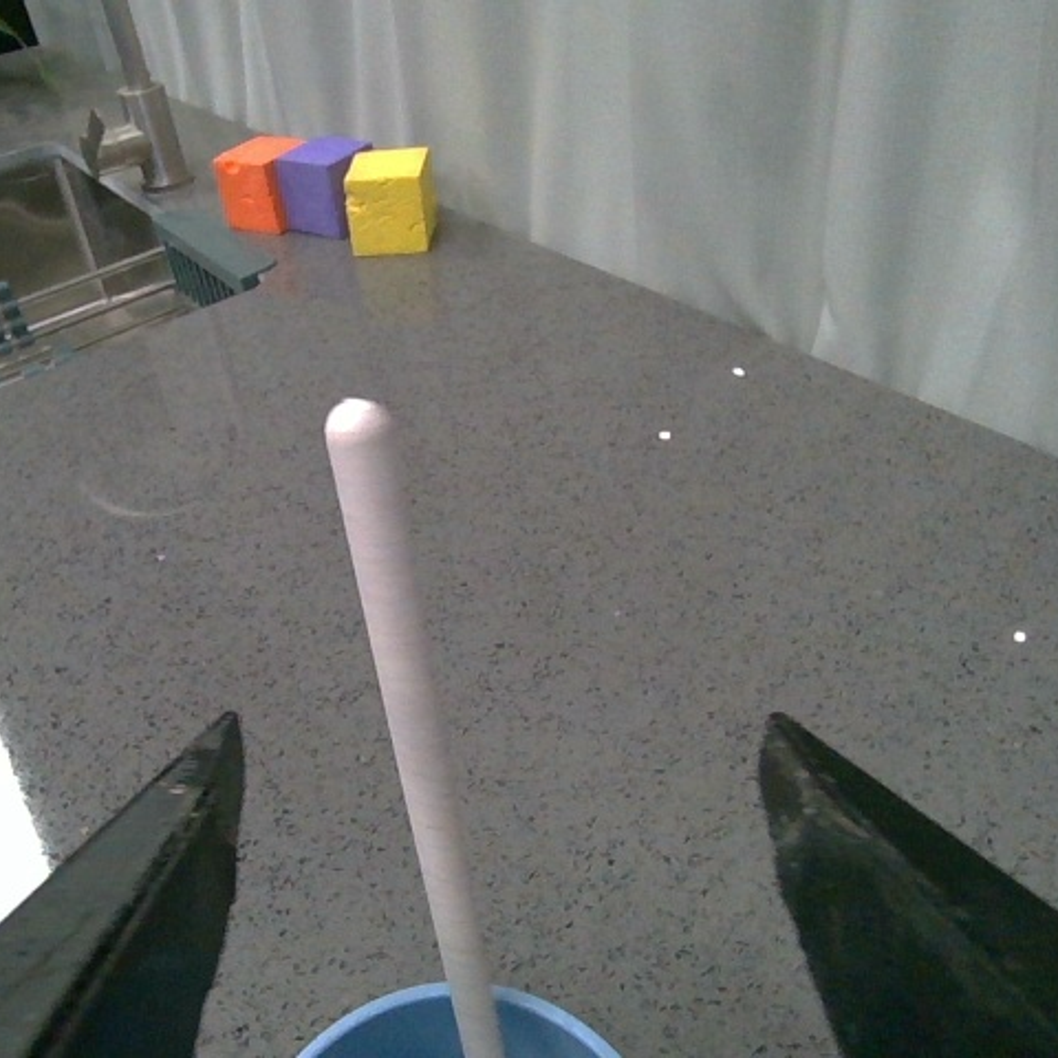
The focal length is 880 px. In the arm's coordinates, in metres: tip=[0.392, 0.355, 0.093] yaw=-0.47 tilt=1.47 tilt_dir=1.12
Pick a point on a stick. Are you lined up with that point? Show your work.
Stick: pixel (362, 446)
Going straight down, the gripper lands at: (515, 1008)
Gap right in the image ≈ -0.009 m
Gap up in the image ≈ 0.012 m
Image right, in the arm's axes = (cos(yaw), sin(yaw)) = (cos(-0.47), sin(-0.47)) = (0.892, -0.453)
Image up, in the arm's axes = (-sin(yaw), cos(yaw)) = (0.453, 0.892)
Move = gap right * image right + gap up * image up = -0.009 * (0.892, -0.453) + 0.012 * (0.453, 0.892) = (-0.003, 0.015) m
New position = tip + move = (0.392, 0.355) + (-0.003, 0.015) = (0.389, 0.370) m
Length of the move = sqrt((-0.003)^2 + 0.015^2) = 0.015 m
Lined up (within 0.02 m)? 0.015 < 0.02, so yes
